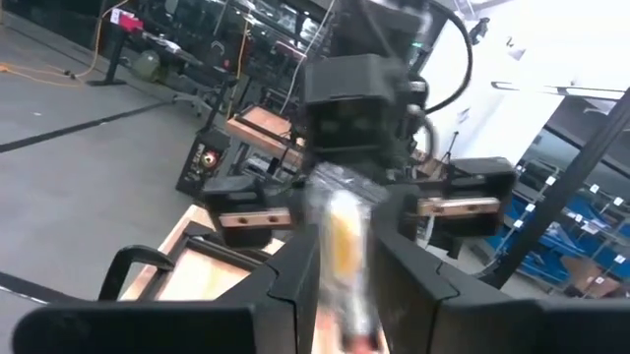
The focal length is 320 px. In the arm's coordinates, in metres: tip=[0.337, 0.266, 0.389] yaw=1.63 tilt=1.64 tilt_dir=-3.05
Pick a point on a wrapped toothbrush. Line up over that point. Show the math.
Wrapped toothbrush: pixel (345, 247)
Going straight down, the gripper lands at: (346, 235)
Offset right in the picture: about 0.001 m
Offset up in the picture: about -0.004 m
Picture right, in the arm's axes = (cos(yaw), sin(yaw)) = (cos(1.63), sin(1.63)) = (-0.059, 0.998)
Picture up, in the arm's axes = (-sin(yaw), cos(yaw)) = (-0.998, -0.059)
Move = offset right * picture right + offset up * picture up = 0.001 * (-0.059, 0.998) + (-0.004) * (-0.998, -0.059) = (0.004, 0.001) m
New position = tip + move = (0.337, 0.266) + (0.004, 0.001) = (0.341, 0.267) m
Length of the move = sqrt(0.004^2 + 0.001^2) = 0.004 m
Lined up already (within 0.02 m)? 0.004 < 0.02, so yes
